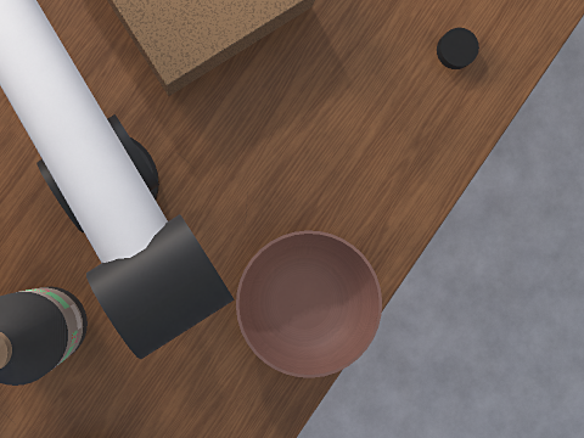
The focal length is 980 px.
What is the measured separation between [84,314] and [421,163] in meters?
0.380

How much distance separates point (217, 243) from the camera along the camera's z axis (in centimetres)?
100.8

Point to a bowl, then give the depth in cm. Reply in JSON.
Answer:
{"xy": [309, 304], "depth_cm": 101.1}

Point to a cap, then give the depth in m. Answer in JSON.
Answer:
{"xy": [458, 48], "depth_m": 1.022}

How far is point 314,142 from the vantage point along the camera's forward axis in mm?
1022

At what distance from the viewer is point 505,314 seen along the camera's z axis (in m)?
1.859

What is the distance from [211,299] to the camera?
702 mm

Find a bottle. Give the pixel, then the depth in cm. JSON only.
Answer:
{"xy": [26, 335], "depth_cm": 75.9}

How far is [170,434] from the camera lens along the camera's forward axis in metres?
0.996

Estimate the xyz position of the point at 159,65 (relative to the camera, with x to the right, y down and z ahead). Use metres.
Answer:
(-0.127, -0.148, 0.945)

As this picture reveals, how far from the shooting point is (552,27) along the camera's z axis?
1051mm

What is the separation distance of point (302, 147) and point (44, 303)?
33.6cm

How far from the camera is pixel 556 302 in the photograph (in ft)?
6.131

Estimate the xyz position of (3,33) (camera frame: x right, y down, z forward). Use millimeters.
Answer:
(-220, -141, 741)

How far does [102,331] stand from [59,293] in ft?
0.289

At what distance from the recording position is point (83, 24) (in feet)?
3.293
